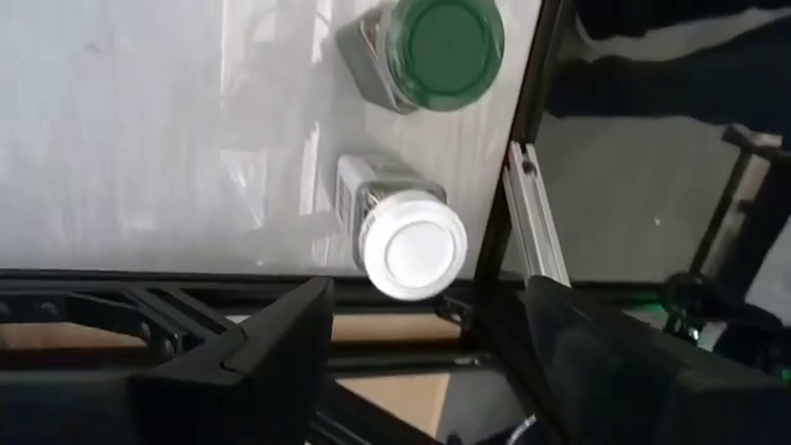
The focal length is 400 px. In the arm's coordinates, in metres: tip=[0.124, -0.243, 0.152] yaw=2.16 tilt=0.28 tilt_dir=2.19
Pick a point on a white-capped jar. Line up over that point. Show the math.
White-capped jar: pixel (402, 226)
Going straight down, the gripper lands at: (385, 229)
Offset right in the picture ≈ 0.006 m
Offset up in the picture ≈ 0.001 m
Picture right, in the arm's axes = (cos(yaw), sin(yaw)) = (cos(2.16), sin(2.16)) = (-0.556, 0.831)
Picture up, in the arm's axes = (-sin(yaw), cos(yaw)) = (-0.831, -0.556)
Move = offset right × picture right + offset up × picture up = 0.006 × (-0.556, 0.831) + 0.001 × (-0.831, -0.556) = (-0.004, 0.004) m
New position = tip + move = (0.124, -0.243) + (-0.004, 0.004) = (0.120, -0.239) m
Length of the move = √((-0.004)² + 0.004²) = 0.006 m
Lined up before the move (within 0.02 m)? 0.006 < 0.02, so yes
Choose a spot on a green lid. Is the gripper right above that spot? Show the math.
Green lid: pixel (446, 37)
Going straight down, the gripper lands at: (385, 229)
Offset right in the picture ≈ 0.022 m
Offset up in the picture ≈ 0.069 m
Picture right, in the arm's axes = (cos(yaw), sin(yaw)) = (cos(2.16), sin(2.16)) = (-0.556, 0.831)
Picture up, in the arm's axes = (-sin(yaw), cos(yaw)) = (-0.831, -0.556)
Move = offset right × picture right + offset up × picture up = 0.022 × (-0.556, 0.831) + 0.069 × (-0.831, -0.556) = (-0.070, -0.020) m
New position = tip + move = (0.124, -0.243) + (-0.070, -0.020) = (0.054, -0.263) m
Length of the move = √((-0.070)² + (-0.020)²) = 0.073 m
Lined up (within 0.02 m)? 0.073 ≥ 0.02, so no
